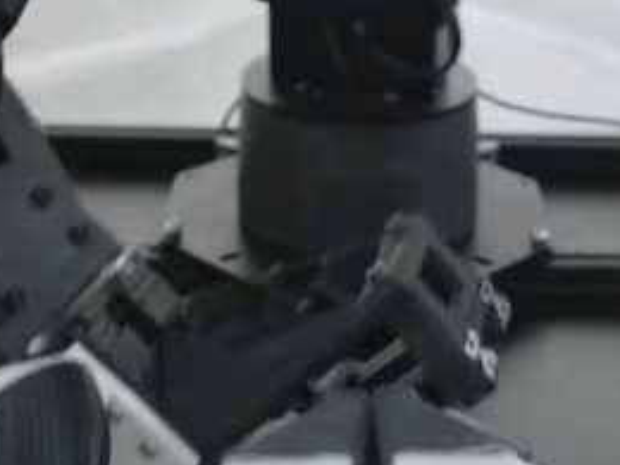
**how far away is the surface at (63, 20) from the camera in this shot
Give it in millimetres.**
1040 mm

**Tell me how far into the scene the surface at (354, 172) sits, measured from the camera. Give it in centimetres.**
72.4 cm

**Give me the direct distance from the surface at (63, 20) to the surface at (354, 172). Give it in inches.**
15.1 in

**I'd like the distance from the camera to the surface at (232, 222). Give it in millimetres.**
785 mm

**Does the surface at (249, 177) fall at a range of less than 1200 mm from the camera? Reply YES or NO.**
YES

